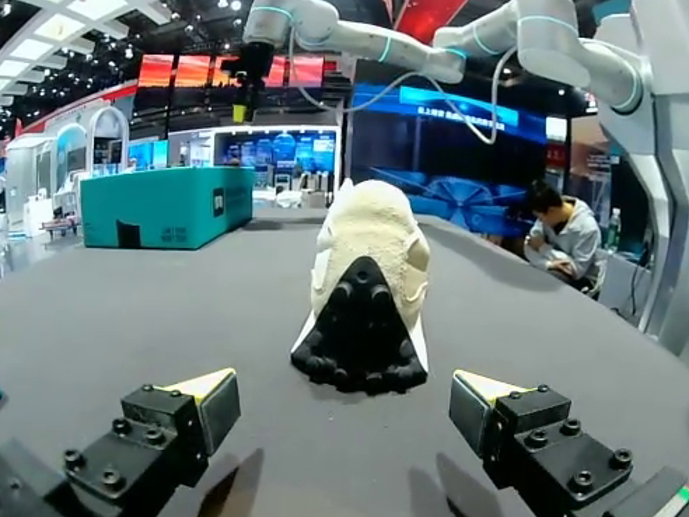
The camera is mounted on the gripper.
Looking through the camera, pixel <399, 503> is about 0.09 meters away.
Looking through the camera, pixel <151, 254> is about 0.43 meters away.
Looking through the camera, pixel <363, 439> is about 0.13 meters away.
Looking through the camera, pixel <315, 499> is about 0.09 meters away.
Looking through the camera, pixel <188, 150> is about 4.59 meters away.
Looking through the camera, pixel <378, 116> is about 2.21 meters away.
